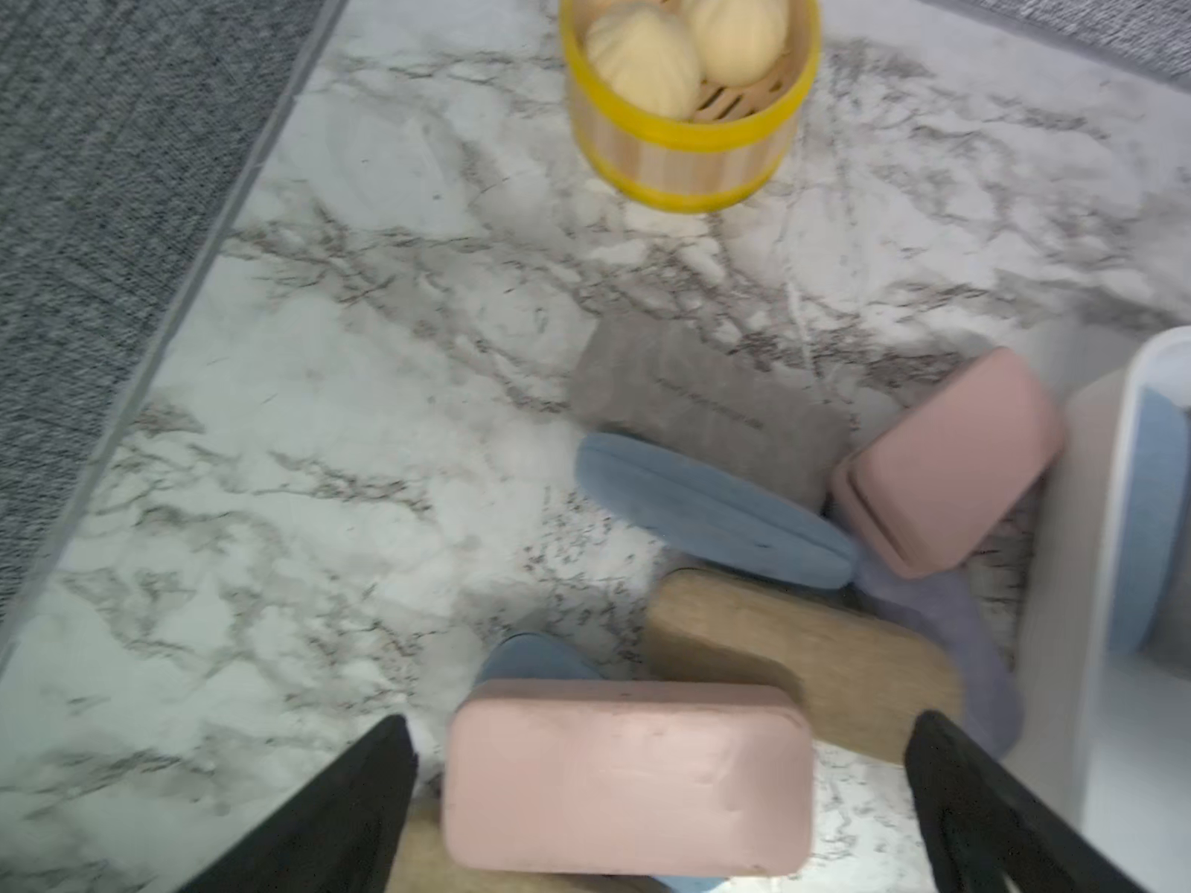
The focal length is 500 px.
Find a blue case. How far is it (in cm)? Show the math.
Location: (721, 519)
Edge pixels: (577, 457), (851, 575)
Span in pixels = √((851 - 577)² + (575 - 457)²) = 298 px
Actual span ≈ 15.1 cm
Depth = focal length × actual span / span in pixels = 500 × 15.1 / 298 = 25.3 cm
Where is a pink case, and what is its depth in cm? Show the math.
Location: (598, 776)
Edge pixels: (445, 774), (812, 781)
Span in pixels = √((812 - 445)² + (781 - 774)²) = 367 px
Actual span ≈ 15.7 cm
Depth = focal length × actual span / span in pixels = 500 × 15.7 / 367 = 21.4 cm
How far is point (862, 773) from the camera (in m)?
0.284
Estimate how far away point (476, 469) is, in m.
0.300
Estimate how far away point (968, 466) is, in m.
0.261
